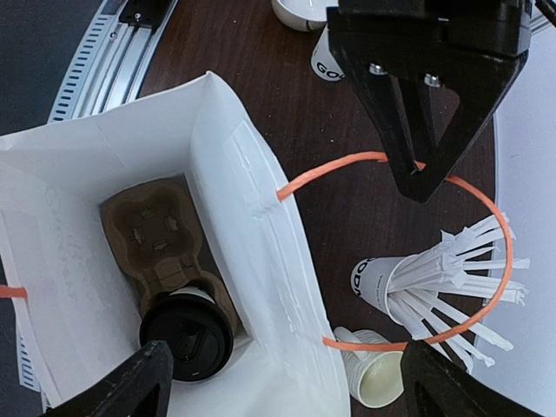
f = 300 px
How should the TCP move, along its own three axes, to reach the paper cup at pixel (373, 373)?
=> 14.0cm right / 30.7cm down / 19.4cm forward
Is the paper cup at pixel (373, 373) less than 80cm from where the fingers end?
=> Yes
